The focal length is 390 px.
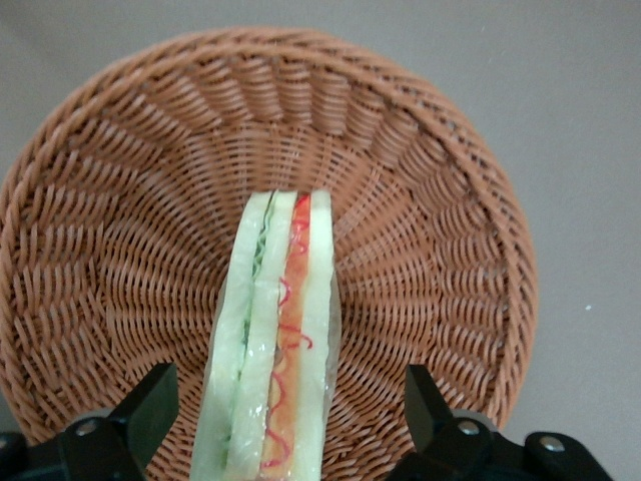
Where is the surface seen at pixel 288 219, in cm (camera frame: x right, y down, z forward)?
(-1.7, -1.3, 19.5)

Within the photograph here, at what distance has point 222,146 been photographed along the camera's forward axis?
9.20 inches

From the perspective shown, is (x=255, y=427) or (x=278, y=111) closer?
(x=255, y=427)

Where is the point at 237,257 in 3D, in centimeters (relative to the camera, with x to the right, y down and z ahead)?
(-4.1, 0.5, 18.7)

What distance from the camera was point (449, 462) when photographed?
8.8cm

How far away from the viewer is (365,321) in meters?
0.246

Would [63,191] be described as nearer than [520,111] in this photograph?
Yes

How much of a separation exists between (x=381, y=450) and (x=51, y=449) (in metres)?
0.196

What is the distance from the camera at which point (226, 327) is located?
0.168 metres

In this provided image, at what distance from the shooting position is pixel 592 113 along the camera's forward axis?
0.805 feet

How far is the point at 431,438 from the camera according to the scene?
112 millimetres

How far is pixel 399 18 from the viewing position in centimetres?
23.5

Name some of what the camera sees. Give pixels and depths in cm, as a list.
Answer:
- sandwich [271, 352]: 16.2 cm

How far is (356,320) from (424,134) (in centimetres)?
11.8

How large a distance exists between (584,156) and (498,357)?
144mm

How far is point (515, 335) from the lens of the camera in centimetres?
20.3

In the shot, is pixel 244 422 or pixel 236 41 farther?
pixel 236 41

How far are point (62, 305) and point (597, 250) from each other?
34.3cm
